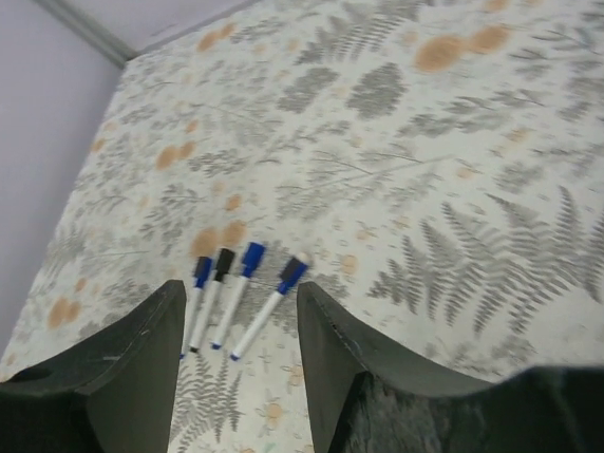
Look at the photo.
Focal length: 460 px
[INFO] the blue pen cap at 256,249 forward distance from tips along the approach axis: 182 millimeters
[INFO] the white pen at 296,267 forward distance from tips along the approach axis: 145 millimeters
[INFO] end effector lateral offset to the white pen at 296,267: Right 45 millimeters
